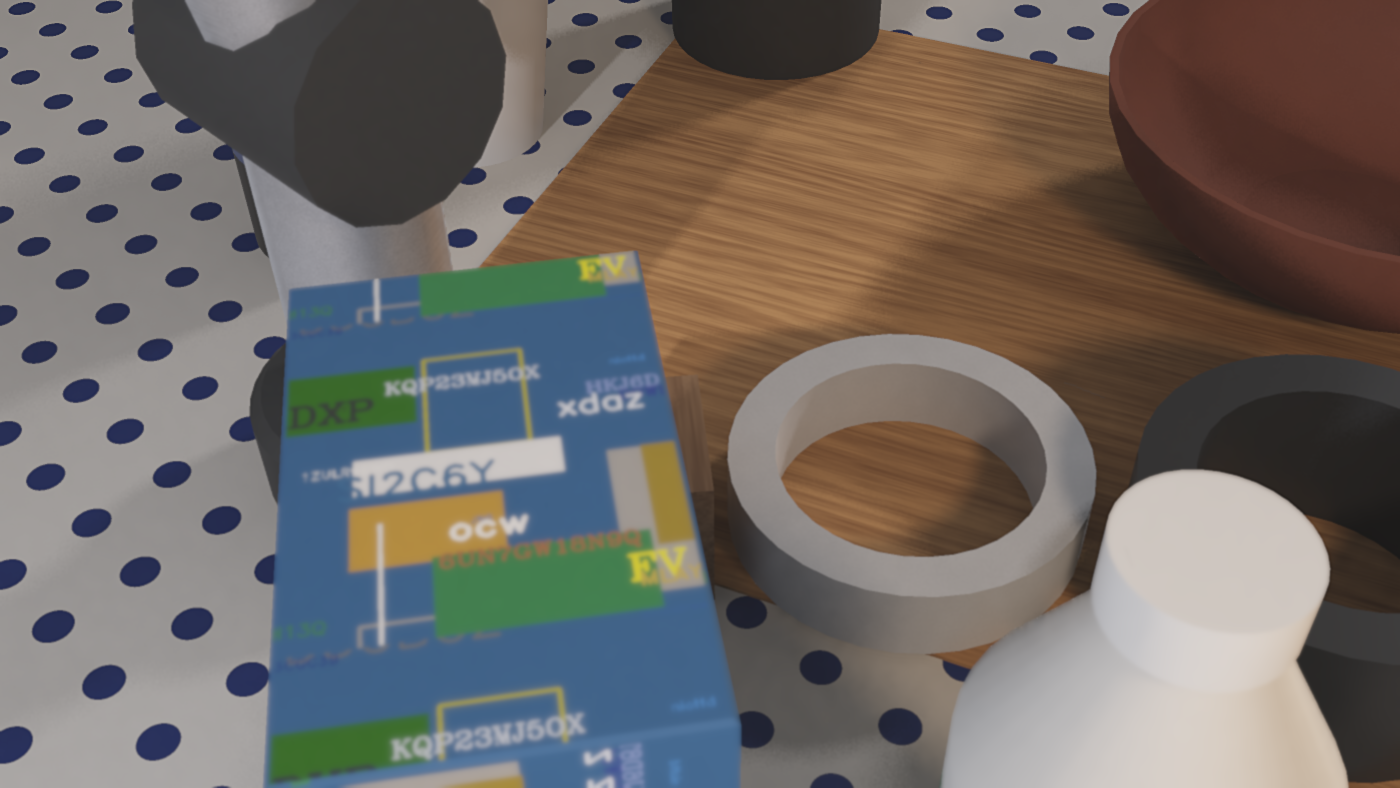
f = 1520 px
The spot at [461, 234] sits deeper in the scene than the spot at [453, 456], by 317 millimeters.
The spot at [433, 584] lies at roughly 211 millimeters from the camera.
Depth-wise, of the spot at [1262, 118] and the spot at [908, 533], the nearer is the spot at [908, 533].
